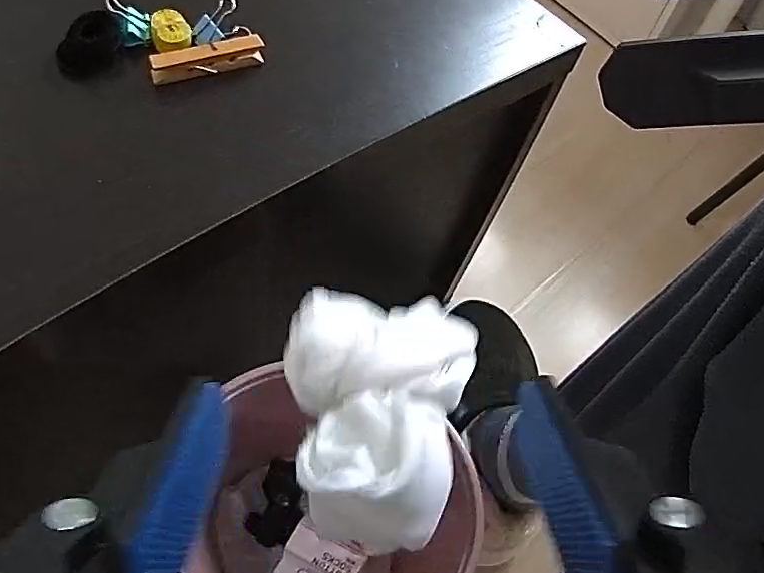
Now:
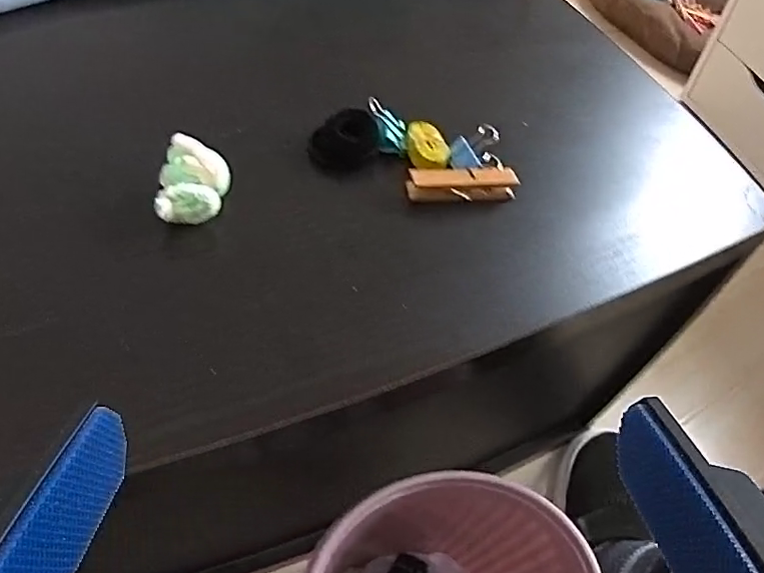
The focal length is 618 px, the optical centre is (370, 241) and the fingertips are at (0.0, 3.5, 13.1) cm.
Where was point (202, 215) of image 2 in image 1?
out of view
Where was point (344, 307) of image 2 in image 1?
[94, 200]
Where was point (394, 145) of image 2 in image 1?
[137, 38]
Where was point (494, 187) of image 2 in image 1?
[239, 55]
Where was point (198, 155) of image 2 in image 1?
out of view
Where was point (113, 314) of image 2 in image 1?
out of view
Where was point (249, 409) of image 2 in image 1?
[14, 317]
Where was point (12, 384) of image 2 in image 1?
out of view
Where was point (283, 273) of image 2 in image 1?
[35, 183]
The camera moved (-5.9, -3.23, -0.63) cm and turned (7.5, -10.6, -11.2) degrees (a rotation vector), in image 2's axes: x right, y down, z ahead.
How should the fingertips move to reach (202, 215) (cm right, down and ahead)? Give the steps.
Same point in image 1: out of view, so can't triangulate
Estimated depth ≈ 29.2 cm
Right of the camera ≈ -8.1 cm
Down from the camera ≈ -1.2 cm
Offset = (right, down, depth) - fingertips = (-8.1, -1.2, 29.2) - (0.0, 3.5, 13.1) = (-8.1, -4.7, 16.1) cm
Would the fingertips close on that exact spot? no
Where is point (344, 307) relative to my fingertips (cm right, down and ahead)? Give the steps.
Same point in image 1: (94, 200)
Lens distortion: too large to triangulate
Estimated depth ≈ 28.0 cm
Right of the camera = (x - centre x) × depth / focal length = (344 - 370) × 28.0 / 618 = -1.2 cm
Down from the camera = (y - centre y) × depth / focal length = (307 - 241) × 28.0 / 618 = 3.0 cm
Offset = (right, down, depth) - fingertips = (-1.2, 3.0, 28.0) - (0.0, 3.5, 13.1) = (-1.2, -0.5, 14.9) cm
Would the fingertips close on that exact spot? no
